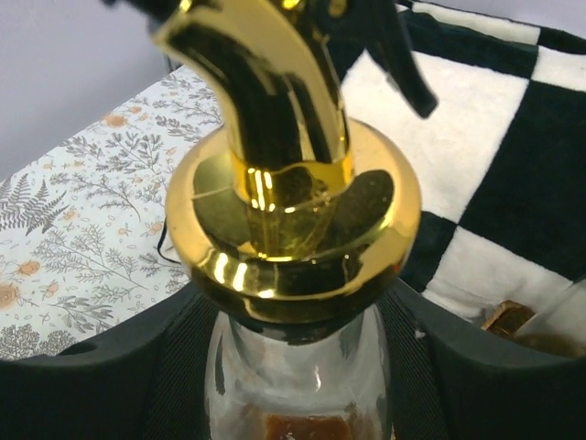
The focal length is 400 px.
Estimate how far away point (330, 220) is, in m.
0.070
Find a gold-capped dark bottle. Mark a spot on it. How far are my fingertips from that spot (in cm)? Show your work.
Where the fingertips would meet: pixel (301, 274), depth ≈ 14.9 cm
Gold-capped dark bottle: pixel (292, 205), depth ≈ 7.1 cm
Ahead = object depth − fingertip depth = 7.1 − 14.9 = -7.8 cm
Right of the fingertips ≈ 0.0 cm
Down from the fingertips ≈ -2.2 cm
Straight-line distance = √(ahead² + right² + down²) = √((-7.8)² + 0.0² + (-2.2)²) = 8.1 cm
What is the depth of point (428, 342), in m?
0.083
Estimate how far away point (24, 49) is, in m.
0.523
